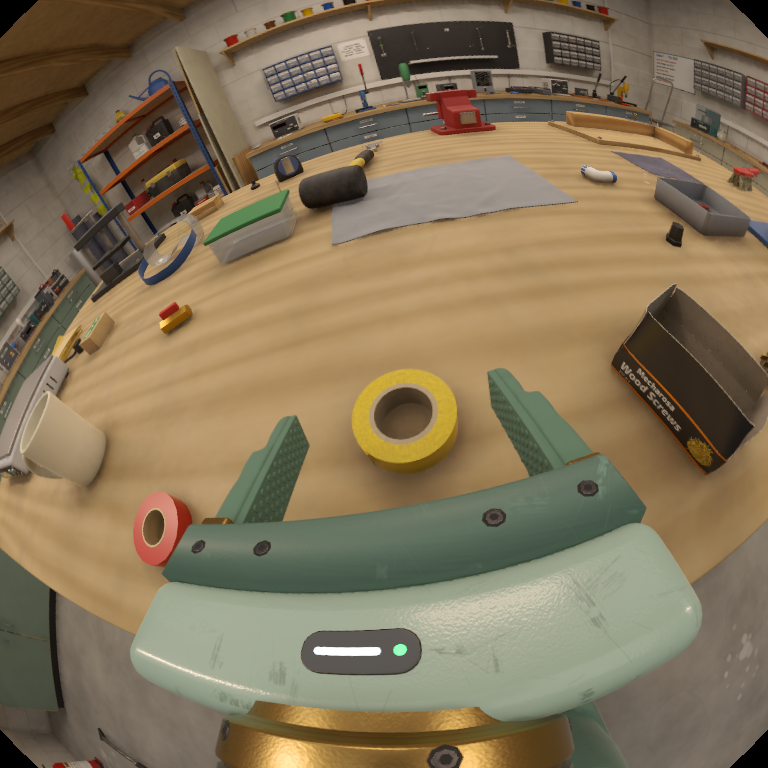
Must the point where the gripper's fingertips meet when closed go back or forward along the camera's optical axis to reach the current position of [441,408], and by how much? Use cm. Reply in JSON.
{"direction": "forward", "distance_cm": 2.2}

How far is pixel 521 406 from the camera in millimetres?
108

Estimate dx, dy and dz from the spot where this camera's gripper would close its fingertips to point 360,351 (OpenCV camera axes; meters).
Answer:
(-0.023, -0.039, 0.088)

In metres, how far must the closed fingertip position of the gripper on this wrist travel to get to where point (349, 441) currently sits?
0.058

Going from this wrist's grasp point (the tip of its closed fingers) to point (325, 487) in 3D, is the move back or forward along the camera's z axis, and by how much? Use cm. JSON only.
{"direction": "forward", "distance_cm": 3.1}

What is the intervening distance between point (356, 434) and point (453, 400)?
0.059 meters

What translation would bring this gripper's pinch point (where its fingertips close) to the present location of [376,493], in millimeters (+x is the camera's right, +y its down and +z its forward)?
(-9, 50, 22)

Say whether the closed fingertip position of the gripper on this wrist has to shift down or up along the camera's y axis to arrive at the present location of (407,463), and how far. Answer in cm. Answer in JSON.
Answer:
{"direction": "down", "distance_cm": 2.9}

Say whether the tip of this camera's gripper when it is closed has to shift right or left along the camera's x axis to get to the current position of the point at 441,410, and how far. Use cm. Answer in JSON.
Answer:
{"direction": "right", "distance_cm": 2.8}

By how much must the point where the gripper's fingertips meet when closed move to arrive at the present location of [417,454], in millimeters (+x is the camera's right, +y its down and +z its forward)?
(13, 24, 10)

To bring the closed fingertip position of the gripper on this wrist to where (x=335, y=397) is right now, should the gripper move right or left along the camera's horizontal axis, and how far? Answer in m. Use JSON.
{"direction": "left", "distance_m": 0.039}

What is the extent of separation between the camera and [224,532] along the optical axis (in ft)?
0.218

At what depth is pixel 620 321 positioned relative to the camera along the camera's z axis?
0.648 ft

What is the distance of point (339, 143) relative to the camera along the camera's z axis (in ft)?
5.844

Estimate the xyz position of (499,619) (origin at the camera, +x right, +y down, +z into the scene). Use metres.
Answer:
(0.017, 0.035, 0.034)

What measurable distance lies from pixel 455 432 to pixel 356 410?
0.060 meters

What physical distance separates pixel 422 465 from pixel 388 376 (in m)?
0.060

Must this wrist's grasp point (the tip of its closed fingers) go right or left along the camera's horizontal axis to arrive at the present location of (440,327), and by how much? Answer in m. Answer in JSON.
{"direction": "right", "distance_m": 0.039}

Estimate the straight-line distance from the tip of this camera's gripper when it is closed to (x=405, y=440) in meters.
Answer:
0.025

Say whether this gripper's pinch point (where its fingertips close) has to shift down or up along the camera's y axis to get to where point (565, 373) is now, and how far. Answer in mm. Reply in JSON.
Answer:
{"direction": "up", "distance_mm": 20}
